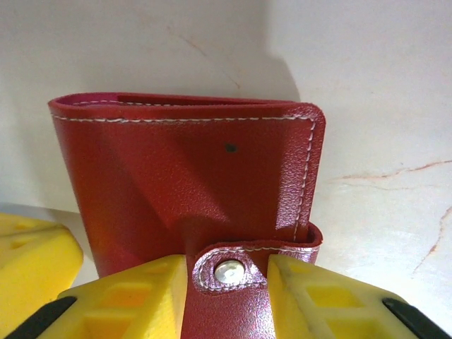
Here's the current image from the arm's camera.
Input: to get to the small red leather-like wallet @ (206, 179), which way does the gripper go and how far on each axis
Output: left by 0.6 cm / up by 3.6 cm / back by 0.3 cm
